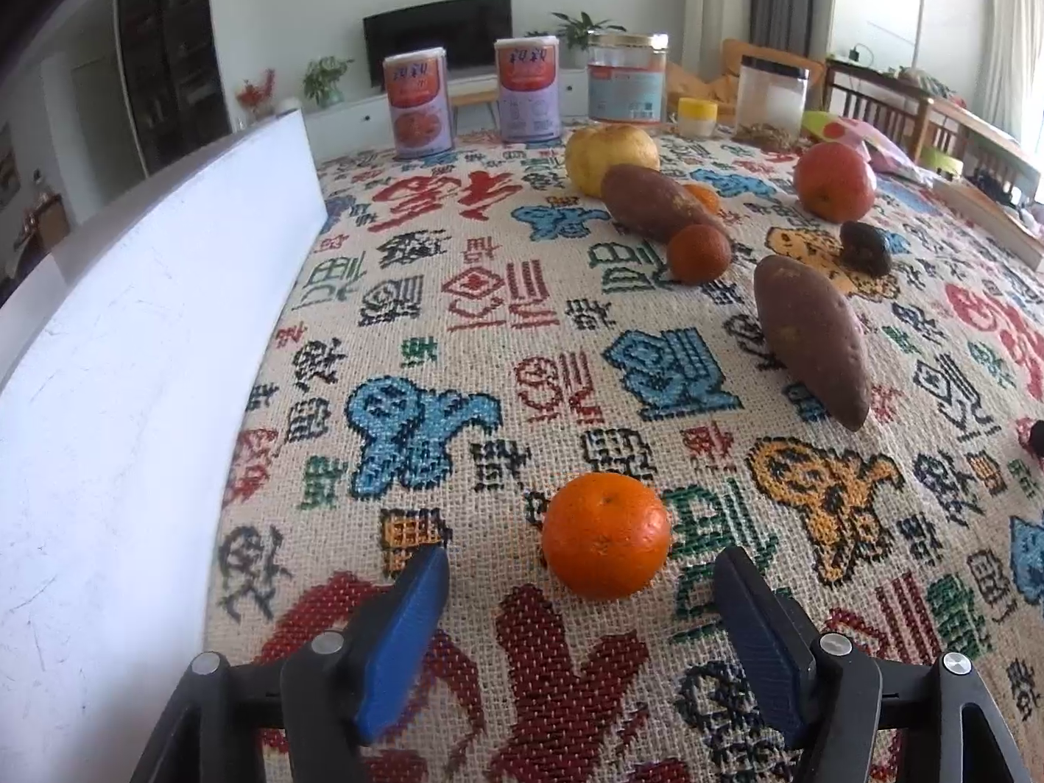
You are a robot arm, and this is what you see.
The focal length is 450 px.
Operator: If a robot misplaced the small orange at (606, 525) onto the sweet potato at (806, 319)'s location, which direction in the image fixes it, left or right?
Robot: left
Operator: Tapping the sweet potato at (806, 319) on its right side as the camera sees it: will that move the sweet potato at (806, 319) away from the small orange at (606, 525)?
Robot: no
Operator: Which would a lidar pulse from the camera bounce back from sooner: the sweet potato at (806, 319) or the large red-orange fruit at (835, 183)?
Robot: the sweet potato
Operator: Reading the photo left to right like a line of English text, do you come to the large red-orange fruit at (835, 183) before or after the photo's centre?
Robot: after
